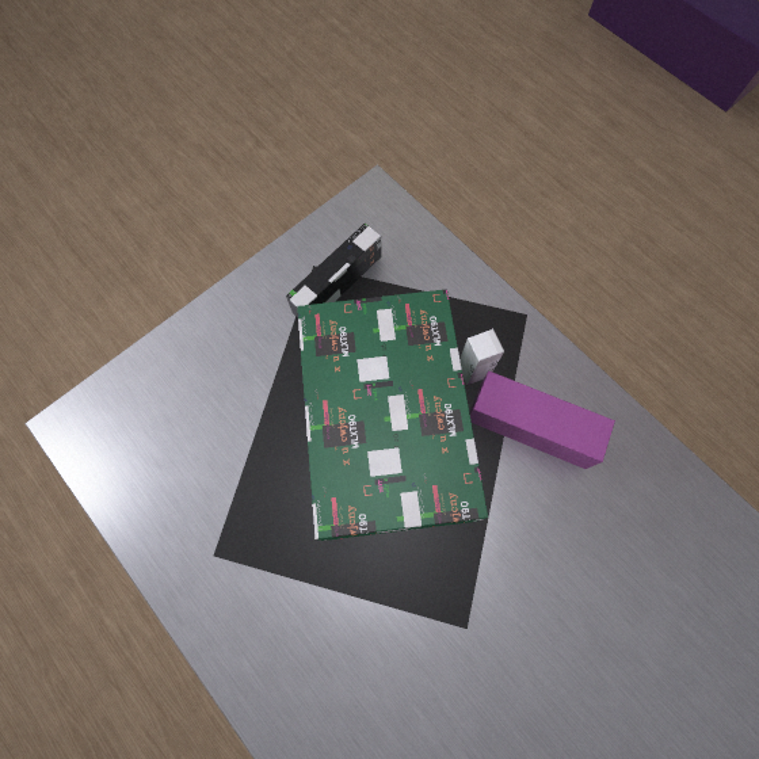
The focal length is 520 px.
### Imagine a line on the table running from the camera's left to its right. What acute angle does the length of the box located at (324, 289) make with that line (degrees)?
47 deg

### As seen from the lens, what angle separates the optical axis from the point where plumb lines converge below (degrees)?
18 deg

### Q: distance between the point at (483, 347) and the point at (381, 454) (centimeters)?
15.5cm

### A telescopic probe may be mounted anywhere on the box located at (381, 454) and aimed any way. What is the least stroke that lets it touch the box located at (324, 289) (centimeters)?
0.5cm

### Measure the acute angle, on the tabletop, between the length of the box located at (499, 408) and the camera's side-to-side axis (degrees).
24 deg

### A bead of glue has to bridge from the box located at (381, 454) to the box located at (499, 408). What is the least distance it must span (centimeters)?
0.8cm

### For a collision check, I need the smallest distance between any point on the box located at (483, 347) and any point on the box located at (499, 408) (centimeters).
0.5cm

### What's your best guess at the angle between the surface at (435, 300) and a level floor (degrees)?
0 deg

